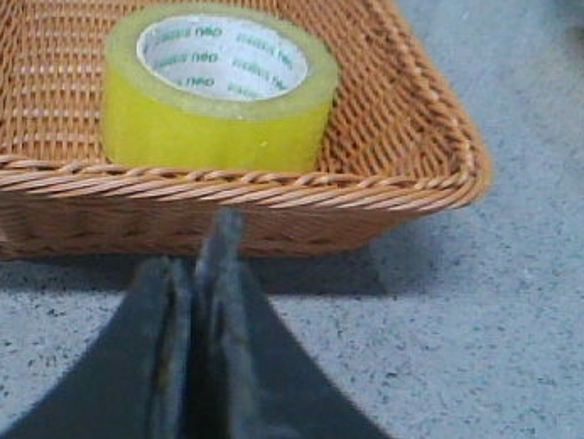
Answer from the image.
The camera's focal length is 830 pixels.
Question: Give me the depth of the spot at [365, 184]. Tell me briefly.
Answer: Approximately 32.0 cm.

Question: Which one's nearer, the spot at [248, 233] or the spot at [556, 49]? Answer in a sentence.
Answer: I'd say the spot at [248, 233].

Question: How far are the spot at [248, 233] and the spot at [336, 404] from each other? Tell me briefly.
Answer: Around 26.4 cm.

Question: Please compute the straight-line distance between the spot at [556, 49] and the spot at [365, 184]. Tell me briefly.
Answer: Roughly 34.2 cm.

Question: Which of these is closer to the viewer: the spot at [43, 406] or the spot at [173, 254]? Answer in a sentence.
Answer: The nearer one is the spot at [43, 406].

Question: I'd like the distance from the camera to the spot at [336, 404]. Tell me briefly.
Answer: Maybe 8.4 cm.

